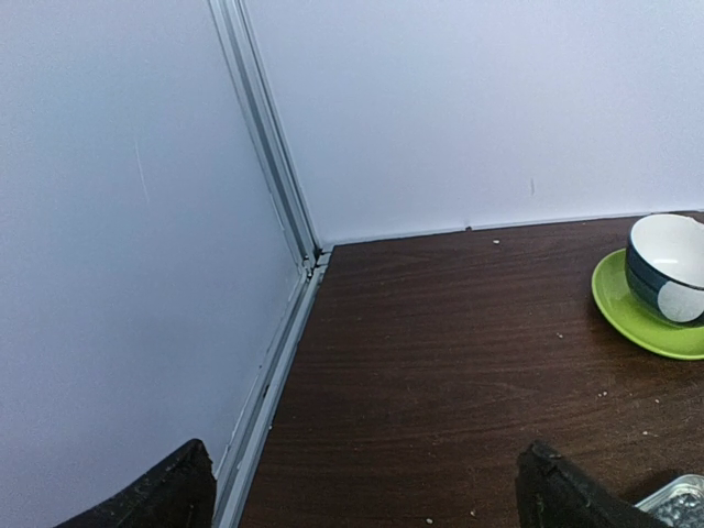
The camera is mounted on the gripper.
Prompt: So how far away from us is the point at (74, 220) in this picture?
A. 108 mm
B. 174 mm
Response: B

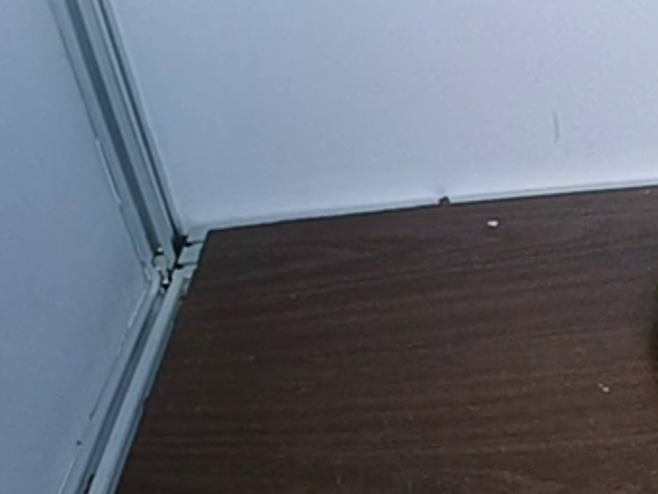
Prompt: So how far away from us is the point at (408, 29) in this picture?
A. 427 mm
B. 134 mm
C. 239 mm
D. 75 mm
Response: A

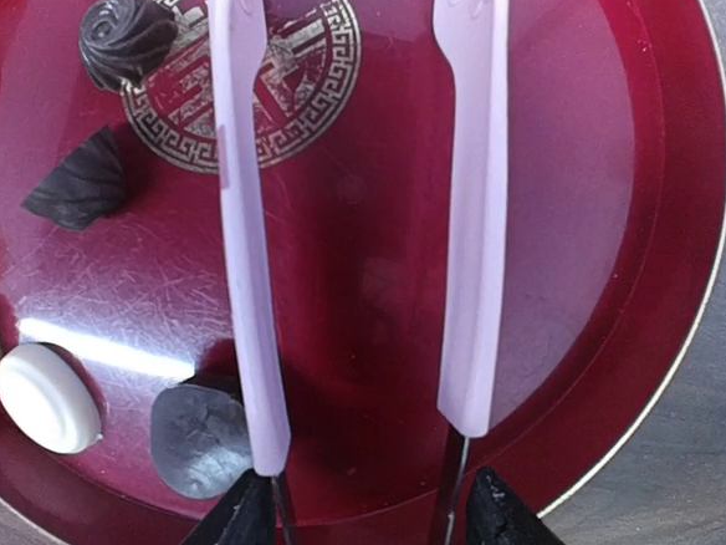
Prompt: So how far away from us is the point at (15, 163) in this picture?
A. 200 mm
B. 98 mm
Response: B

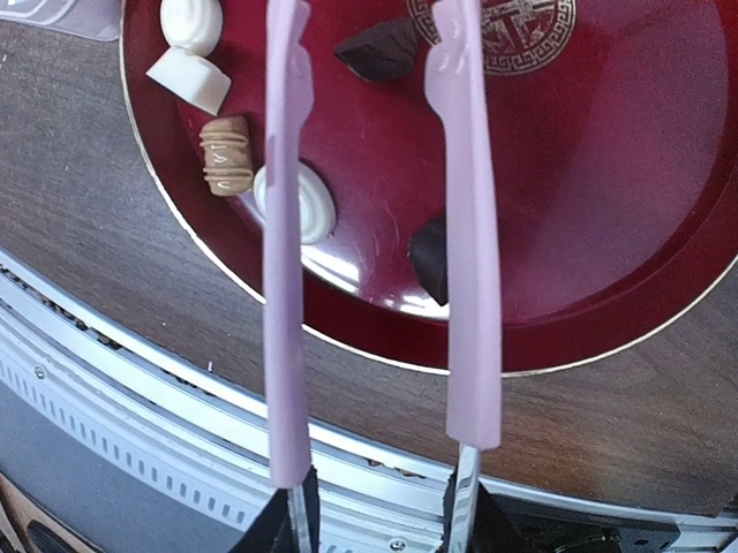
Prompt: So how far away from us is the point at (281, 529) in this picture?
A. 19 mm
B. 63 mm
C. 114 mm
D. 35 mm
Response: B

